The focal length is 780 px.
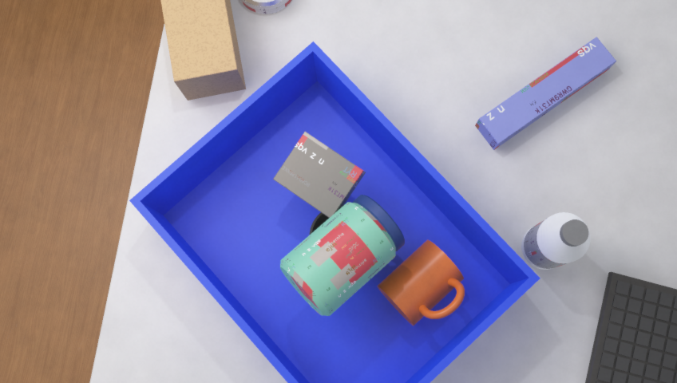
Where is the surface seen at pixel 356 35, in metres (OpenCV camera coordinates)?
(0.025, -0.221, 1.105)

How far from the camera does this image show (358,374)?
3.341ft

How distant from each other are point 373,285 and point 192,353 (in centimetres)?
25.4

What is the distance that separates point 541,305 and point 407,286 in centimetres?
19.5

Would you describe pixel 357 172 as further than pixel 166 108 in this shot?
No

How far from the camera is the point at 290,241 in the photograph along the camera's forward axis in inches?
41.41

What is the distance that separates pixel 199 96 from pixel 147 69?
32.75 inches

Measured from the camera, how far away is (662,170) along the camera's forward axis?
41.77 inches

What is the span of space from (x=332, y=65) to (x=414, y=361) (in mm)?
396

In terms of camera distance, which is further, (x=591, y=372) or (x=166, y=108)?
(x=166, y=108)

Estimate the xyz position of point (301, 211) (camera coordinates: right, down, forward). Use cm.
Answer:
(-5.0, 2.6, 105.9)

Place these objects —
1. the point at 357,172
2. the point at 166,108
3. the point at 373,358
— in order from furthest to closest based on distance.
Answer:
the point at 166,108 → the point at 373,358 → the point at 357,172

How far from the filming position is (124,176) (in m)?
1.816

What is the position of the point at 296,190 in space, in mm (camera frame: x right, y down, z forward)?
(-51, -1, 957)

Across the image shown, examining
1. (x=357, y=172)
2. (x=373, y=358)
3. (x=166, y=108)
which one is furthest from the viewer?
(x=166, y=108)

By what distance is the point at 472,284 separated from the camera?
103.6 cm

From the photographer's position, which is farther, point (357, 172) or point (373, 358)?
point (373, 358)

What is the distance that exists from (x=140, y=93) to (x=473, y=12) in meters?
0.995

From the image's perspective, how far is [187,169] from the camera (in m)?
0.983

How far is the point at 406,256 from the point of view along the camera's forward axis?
1045mm

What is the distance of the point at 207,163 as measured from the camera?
40.31 inches

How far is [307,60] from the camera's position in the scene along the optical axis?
99.0 centimetres

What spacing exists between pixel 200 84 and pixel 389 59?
0.265 metres
